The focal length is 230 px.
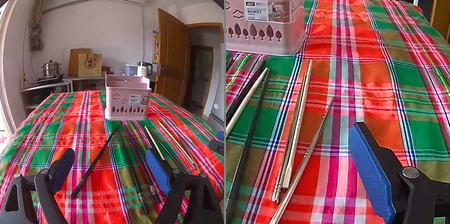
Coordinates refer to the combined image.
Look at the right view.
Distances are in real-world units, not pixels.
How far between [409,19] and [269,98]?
411mm

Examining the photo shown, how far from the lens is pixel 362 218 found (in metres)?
0.174

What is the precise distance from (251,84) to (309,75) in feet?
0.252

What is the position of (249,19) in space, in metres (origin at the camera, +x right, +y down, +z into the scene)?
(-0.130, -0.138, 0.310)

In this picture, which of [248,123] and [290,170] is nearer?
[290,170]

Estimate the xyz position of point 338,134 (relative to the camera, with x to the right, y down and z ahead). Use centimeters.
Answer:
(0.0, 2.4, 23.9)

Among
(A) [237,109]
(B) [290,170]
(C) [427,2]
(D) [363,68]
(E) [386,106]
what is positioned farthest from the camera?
(C) [427,2]

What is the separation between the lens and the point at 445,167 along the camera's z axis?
0.710 ft

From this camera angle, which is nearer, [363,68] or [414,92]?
[414,92]

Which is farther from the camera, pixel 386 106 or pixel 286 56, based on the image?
pixel 286 56

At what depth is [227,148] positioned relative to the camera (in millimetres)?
208

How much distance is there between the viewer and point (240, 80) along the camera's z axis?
0.938 ft

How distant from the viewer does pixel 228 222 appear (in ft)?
0.511

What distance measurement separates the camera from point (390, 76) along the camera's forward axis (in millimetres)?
319

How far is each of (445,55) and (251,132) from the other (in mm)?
338

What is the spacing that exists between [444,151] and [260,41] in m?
0.300

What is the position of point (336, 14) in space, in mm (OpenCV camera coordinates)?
(1, -220, 501)

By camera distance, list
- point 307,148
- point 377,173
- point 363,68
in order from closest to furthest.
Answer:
point 377,173
point 307,148
point 363,68

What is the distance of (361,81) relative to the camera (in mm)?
310

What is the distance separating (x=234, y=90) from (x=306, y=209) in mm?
177

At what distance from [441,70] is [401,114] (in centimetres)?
13.0

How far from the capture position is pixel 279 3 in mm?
291

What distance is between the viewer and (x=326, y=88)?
29.2 centimetres
